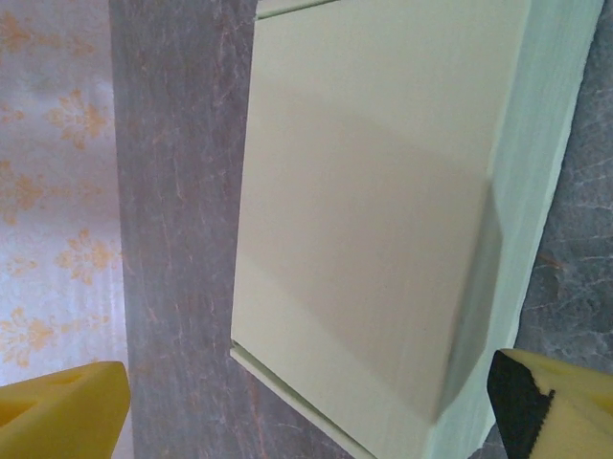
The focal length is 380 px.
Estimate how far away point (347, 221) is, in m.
0.118
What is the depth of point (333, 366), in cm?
12.9
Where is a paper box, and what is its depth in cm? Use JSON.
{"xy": [374, 210], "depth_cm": 11.1}
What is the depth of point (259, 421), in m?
0.243
